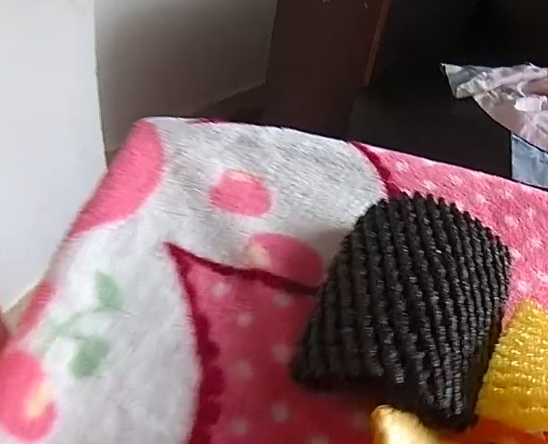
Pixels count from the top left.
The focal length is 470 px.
Question: Taking 30 centimetres as the threshold, is pixel x=193, y=343 beyond it from the camera? Return a boolean.
Answer: false

Question: Depth reading at pixel x=159, y=333? Use cm. Round it. Spell it out.
Answer: seventeen centimetres

Question: Let me know the depth of pixel x=309, y=152. Use cm. Round it. Spell it out.
Answer: twenty-five centimetres

Question: What is the depth value of pixel x=152, y=143? Use cm. Round it. Spell it out.
Answer: twenty-five centimetres

Question: depth from camera for pixel x=241, y=94
Use cm. Round it. Spell it out.
Answer: one hundred thirty centimetres

Question: Report the depth value at pixel x=55, y=97. Use cm. Round it. Spell it out.
Answer: sixty-one centimetres

Question: depth of pixel x=278, y=412
Use cm. Round it. Spell it out.
Answer: fifteen centimetres

